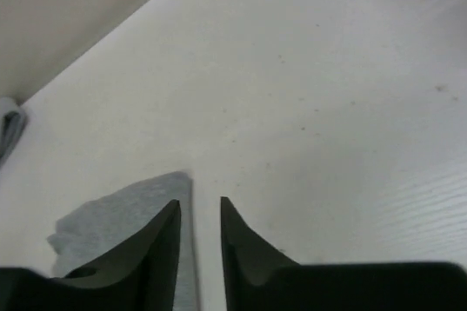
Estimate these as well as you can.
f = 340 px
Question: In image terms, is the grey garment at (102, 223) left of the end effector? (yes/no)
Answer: Yes

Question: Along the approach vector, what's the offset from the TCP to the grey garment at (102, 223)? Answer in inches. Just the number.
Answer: 5.2

